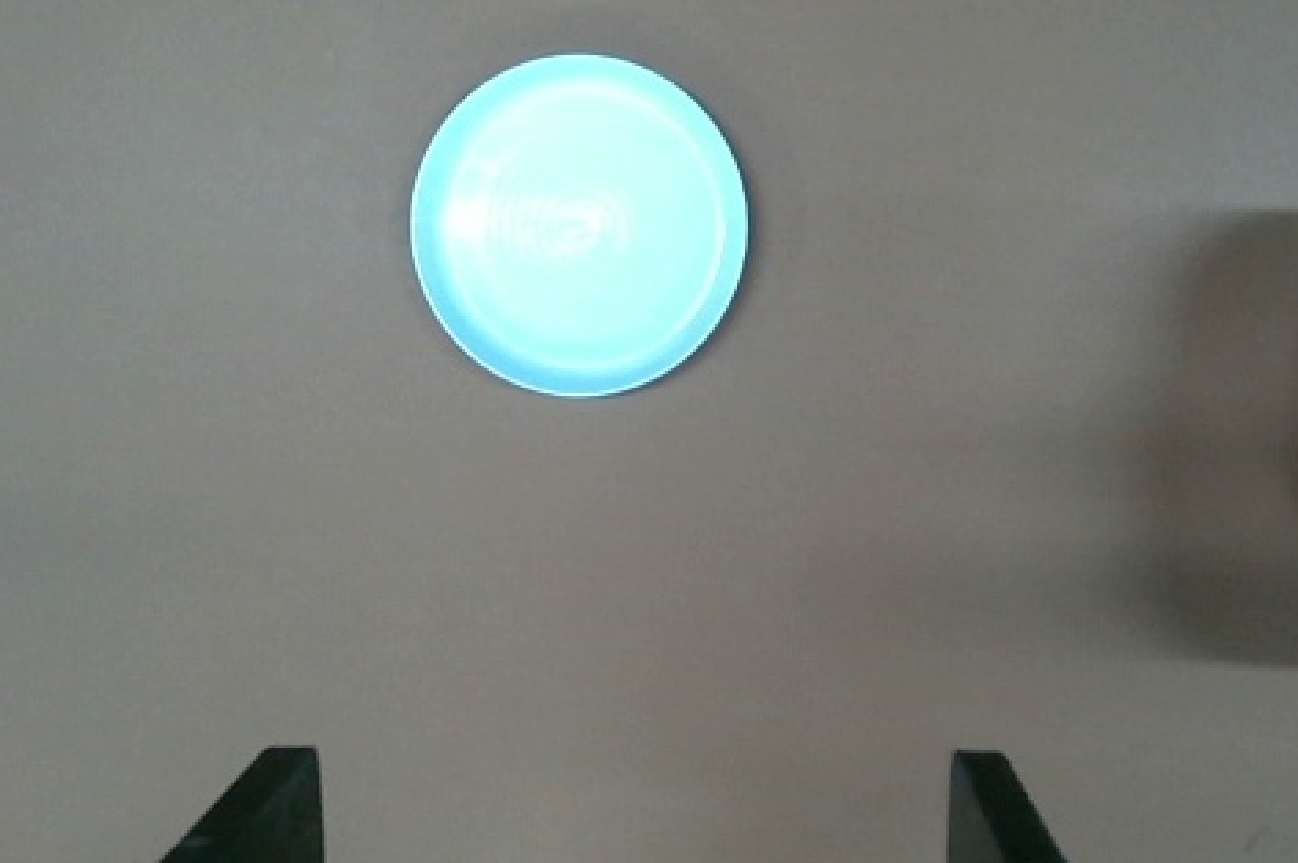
**Question:** What's the blue plate near (578, 204)'s width? In cm, please. Just the number.
**Answer:** 18.5

**Question:** At what distance from the camera does the blue plate near (578, 204) appear? In cm, please. Just the number.
**Answer:** 59.1

